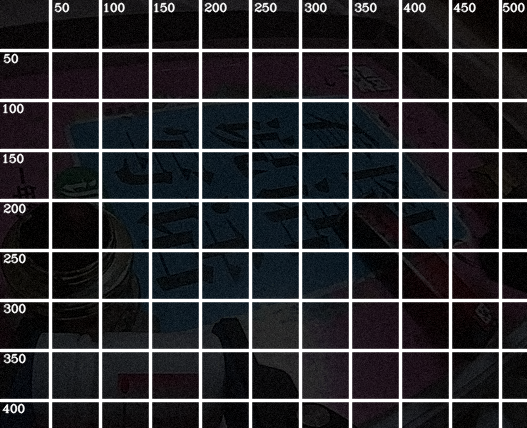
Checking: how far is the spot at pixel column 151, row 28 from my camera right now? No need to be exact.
The spot at pixel column 151, row 28 lies at roughly 9 in from the camera.

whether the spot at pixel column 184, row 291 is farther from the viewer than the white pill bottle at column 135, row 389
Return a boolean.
true

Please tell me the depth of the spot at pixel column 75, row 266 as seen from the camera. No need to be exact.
The z-distance from the camera to the spot at pixel column 75, row 266 is 4 in.

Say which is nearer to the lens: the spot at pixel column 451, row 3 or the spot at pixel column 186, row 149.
Between the spot at pixel column 451, row 3 and the spot at pixel column 186, row 149, the one more in the foreground is the spot at pixel column 186, row 149.

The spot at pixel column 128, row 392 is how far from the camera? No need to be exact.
In this image, the depth of the spot at pixel column 128, row 392 is roughly 4 in.

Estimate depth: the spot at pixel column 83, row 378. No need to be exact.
The scene depth at the spot at pixel column 83, row 378 is 4 in.

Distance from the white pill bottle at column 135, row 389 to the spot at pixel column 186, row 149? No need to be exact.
From the spot at pixel column 186, row 149 to the white pill bottle at column 135, row 389 it is 5 in.

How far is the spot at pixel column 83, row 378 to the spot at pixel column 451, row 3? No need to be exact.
The Euclidean distance from the spot at pixel column 83, row 378 to the spot at pixel column 451, row 3 measures 31 in.

